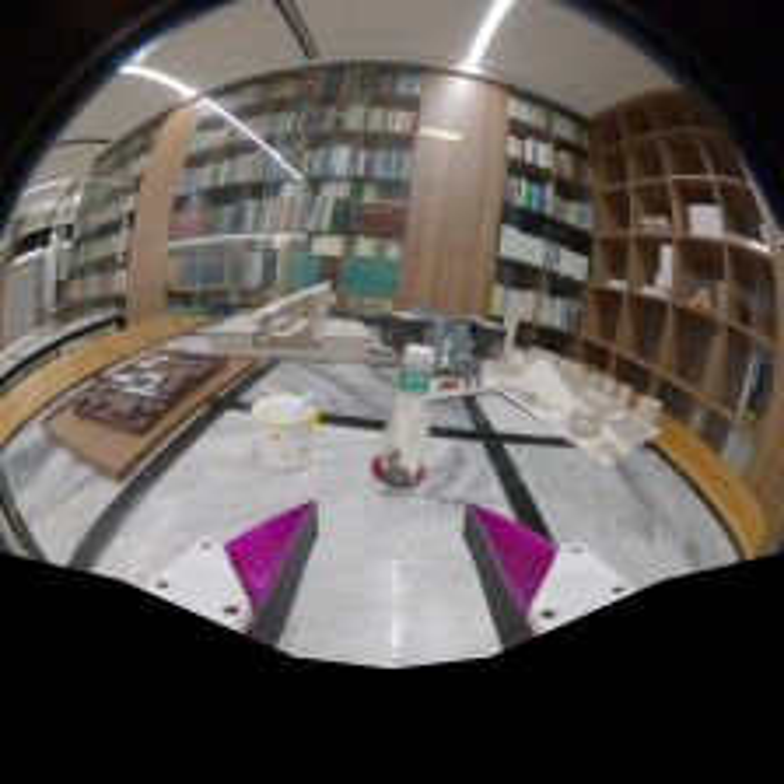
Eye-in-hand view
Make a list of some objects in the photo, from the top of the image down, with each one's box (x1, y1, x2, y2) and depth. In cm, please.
wooden bookshelf: [164, 63, 424, 315]; 196.3 cm
wooden bookshelf: [490, 91, 626, 357]; 215.1 cm
green book: [287, 252, 322, 290]; 228.0 cm
green book: [340, 256, 399, 294]; 230.0 cm
white architectural model: [210, 284, 371, 364]; 99.3 cm
clear plastic bottle: [382, 346, 434, 486]; 41.4 cm
white architectural model: [486, 346, 662, 466]; 84.6 cm
white polka dot cup: [252, 396, 318, 472]; 42.6 cm

